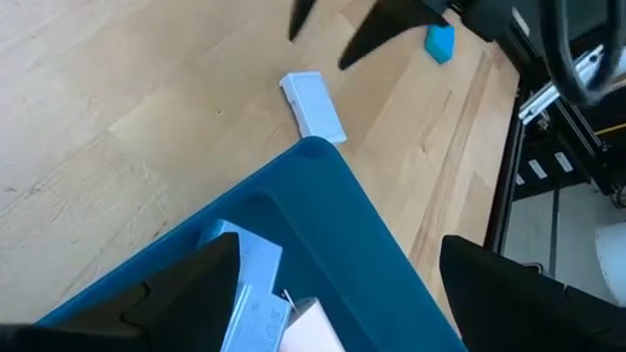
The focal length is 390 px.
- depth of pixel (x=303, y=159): 23.9 centimeters
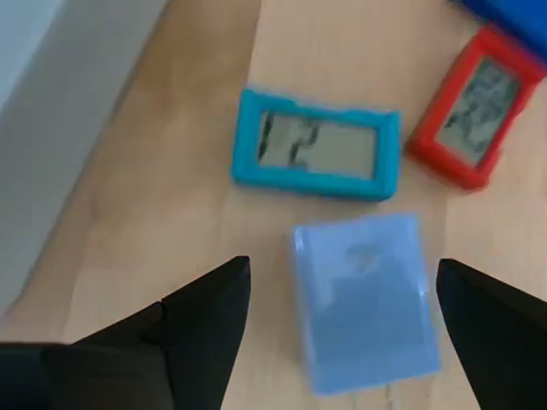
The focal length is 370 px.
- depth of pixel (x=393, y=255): 11.8 centimeters
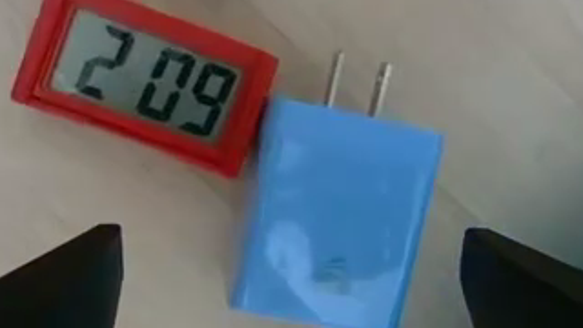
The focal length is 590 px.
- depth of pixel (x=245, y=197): 17.1 centimeters
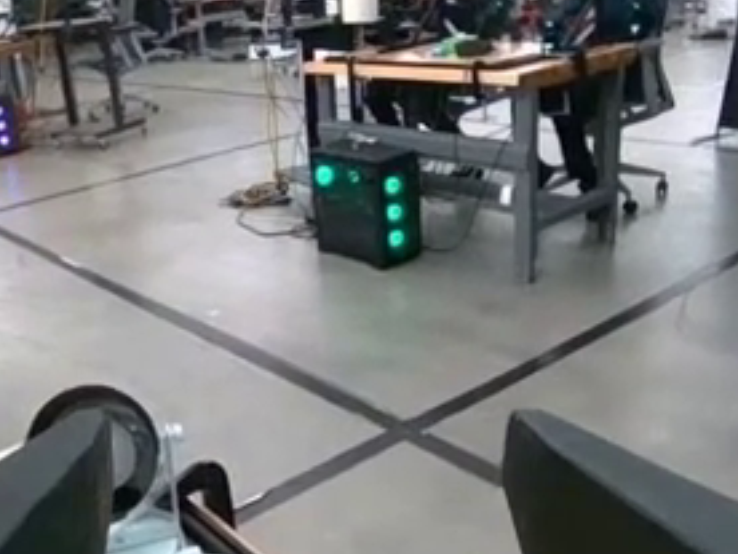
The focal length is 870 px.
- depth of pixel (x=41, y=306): 358.1 centimeters
